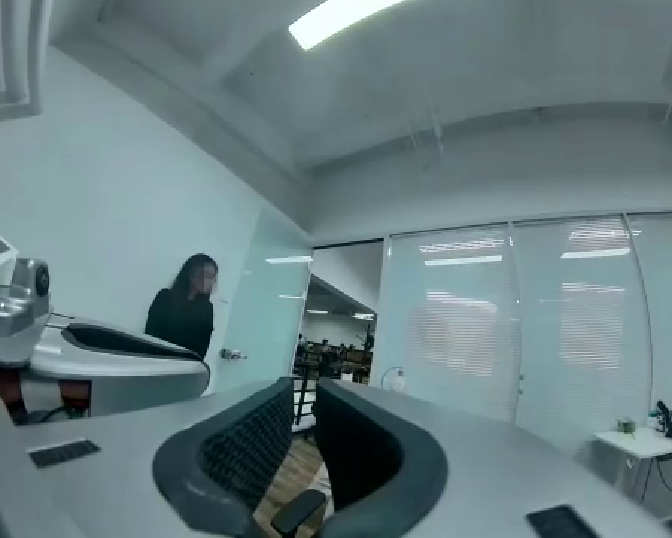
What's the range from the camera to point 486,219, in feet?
Looking through the camera, point 486,219 is about 5.6 feet away.
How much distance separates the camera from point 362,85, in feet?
From the viewpoint of this photo, point 362,85 is 5.6 feet away.
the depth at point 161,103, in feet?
Looking through the camera, point 161,103 is about 4.1 feet away.
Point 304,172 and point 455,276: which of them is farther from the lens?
Of point 304,172 and point 455,276, the camera is farther from point 304,172.
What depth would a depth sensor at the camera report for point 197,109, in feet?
The distance from the camera to point 197,109 is 5.0 feet.
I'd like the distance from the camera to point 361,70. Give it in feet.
The z-distance from the camera to point 361,70 is 5.1 feet.
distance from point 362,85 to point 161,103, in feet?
The real-world distance between point 362,85 and point 161,103 is approximately 5.7 feet.
